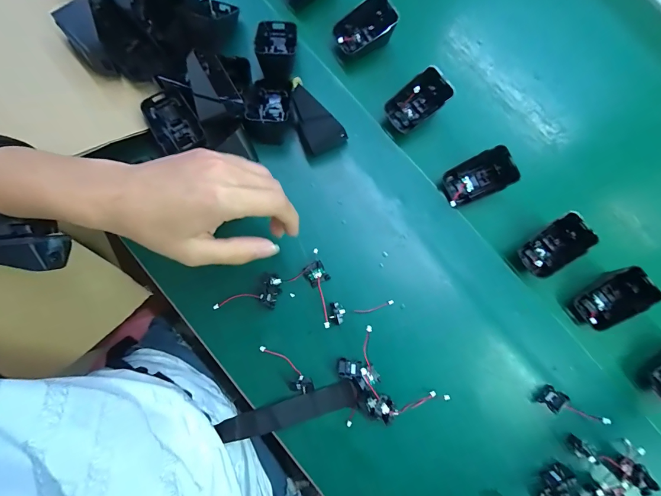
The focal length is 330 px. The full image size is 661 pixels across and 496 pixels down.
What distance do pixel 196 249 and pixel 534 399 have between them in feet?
1.180

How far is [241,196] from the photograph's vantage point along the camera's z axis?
226 mm

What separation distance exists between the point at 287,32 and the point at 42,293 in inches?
15.91

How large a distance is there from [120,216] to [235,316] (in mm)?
161

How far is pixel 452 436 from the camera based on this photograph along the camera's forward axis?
33.1cm

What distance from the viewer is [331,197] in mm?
363

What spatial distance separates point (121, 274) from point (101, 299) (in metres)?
0.036

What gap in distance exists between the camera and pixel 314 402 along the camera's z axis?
13.14 inches

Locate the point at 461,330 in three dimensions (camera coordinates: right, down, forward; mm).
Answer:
(139, 88, 349)

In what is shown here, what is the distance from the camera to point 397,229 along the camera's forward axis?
360 mm

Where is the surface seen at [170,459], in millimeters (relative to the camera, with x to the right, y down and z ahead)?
(-159, 209, 326)

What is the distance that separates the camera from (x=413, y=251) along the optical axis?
0.359 m

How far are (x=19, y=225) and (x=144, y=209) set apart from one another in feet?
0.406

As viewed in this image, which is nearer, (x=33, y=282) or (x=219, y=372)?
(x=33, y=282)

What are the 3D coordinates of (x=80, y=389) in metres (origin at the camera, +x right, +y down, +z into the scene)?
(-0.243, 0.137, 0.320)

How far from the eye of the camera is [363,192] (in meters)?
0.363

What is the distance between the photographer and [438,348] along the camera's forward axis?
342 mm

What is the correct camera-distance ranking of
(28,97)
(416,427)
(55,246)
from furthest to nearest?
(28,97)
(416,427)
(55,246)

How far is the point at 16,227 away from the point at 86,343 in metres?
0.196

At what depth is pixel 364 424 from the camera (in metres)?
0.328

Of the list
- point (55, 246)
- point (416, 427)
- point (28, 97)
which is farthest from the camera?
point (28, 97)

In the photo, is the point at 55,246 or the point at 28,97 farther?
the point at 28,97

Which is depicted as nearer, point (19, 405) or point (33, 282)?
point (19, 405)
